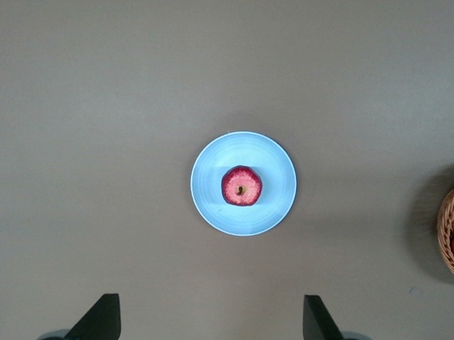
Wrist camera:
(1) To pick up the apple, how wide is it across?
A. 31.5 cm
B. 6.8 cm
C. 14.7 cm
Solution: B
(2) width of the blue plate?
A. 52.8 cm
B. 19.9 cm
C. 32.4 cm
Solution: B
